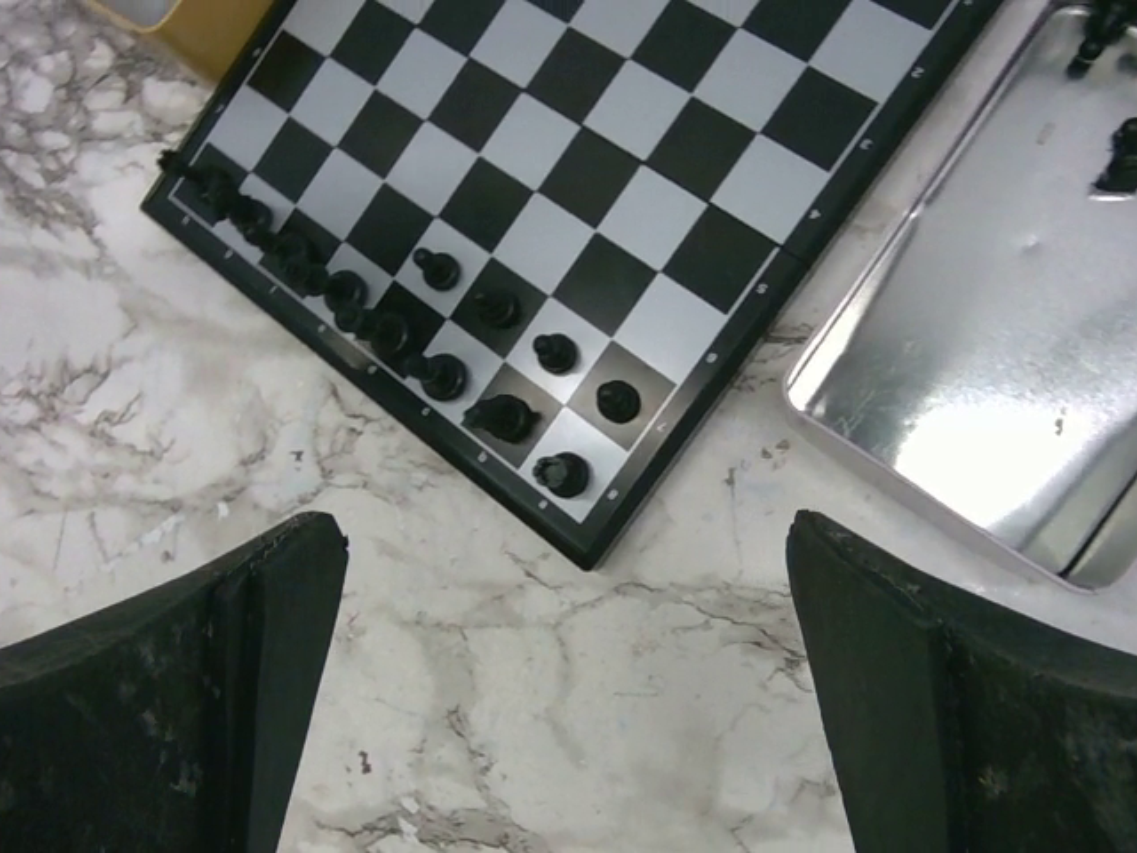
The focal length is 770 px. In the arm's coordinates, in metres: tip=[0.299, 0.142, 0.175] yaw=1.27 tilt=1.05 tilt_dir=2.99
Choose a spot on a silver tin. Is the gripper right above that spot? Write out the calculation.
Silver tin: pixel (1040, 356)
Where the gripper would land: (682, 543)
Gap right in the picture ≈ 0.131 m
Gap up in the picture ≈ 0.064 m
Picture right, in the arm's axes = (cos(yaw), sin(yaw)) = (cos(1.27), sin(1.27)) = (0.296, 0.955)
Picture up, in the arm's axes = (-sin(yaw), cos(yaw)) = (-0.955, 0.296)
Move = gap right * picture right + gap up * picture up = 0.131 * (0.296, 0.955) + 0.064 * (-0.955, 0.296) = (-0.022, 0.144) m
Goal = tip + move = (0.299, 0.142) + (-0.022, 0.144) = (0.277, 0.286) m
Length of the move = sqrt((-0.022)^2 + 0.144^2) = 0.146 m
Lined up (within 0.02 m)? 0.146 >= 0.02, so no
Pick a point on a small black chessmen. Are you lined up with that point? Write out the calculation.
Small black chessmen: pixel (445, 374)
Where the gripper would land: (682, 543)
Gap right in the picture ≈ -0.085 m
Gap up in the picture ≈ 0.066 m
Picture right, in the arm's axes = (cos(yaw), sin(yaw)) = (cos(1.27), sin(1.27)) = (0.296, 0.955)
Picture up, in the arm's axes = (-sin(yaw), cos(yaw)) = (-0.955, 0.296)
Move = gap right * picture right + gap up * picture up = -0.085 * (0.296, 0.955) + 0.066 * (-0.955, 0.296) = (-0.088, -0.062) m
Goal = tip + move = (0.299, 0.142) + (-0.088, -0.062) = (0.211, 0.080) m
Length of the move = sqrt((-0.088)^2 + (-0.062)^2) = 0.108 m
Lined up (within 0.02 m)? 0.108 >= 0.02, so no
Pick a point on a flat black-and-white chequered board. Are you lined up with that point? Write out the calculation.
Flat black-and-white chequered board: pixel (596, 160)
Where the gripper would land: (682, 543)
Gap right in the picture ≈ -0.026 m
Gap up in the picture ≈ 0.152 m
Picture right, in the arm's axes = (cos(yaw), sin(yaw)) = (cos(1.27), sin(1.27)) = (0.296, 0.955)
Picture up, in the arm's axes = (-sin(yaw), cos(yaw)) = (-0.955, 0.296)
Move = gap right * picture right + gap up * picture up = -0.026 * (0.296, 0.955) + 0.152 * (-0.955, 0.296) = (-0.153, 0.020) m
Goal = tip + move = (0.299, 0.142) + (-0.153, 0.020) = (0.146, 0.162) m
Length of the move = sqrt((-0.153)^2 + 0.020^2) = 0.154 m
Lined up (within 0.02 m)? 0.154 >= 0.02, so no
